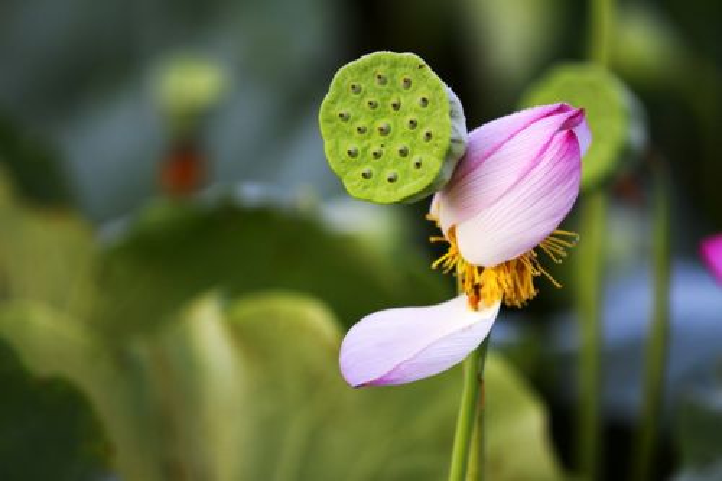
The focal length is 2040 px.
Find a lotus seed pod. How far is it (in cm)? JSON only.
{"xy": [392, 129], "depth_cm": 111.6}
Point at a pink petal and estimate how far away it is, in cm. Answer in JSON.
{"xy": [413, 341], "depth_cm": 109.7}
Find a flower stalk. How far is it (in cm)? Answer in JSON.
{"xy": [654, 332], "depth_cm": 163.5}
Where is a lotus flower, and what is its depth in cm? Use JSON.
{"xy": [483, 246], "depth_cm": 111.1}
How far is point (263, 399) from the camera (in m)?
1.649
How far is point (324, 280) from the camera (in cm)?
192.1
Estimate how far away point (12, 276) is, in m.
1.926
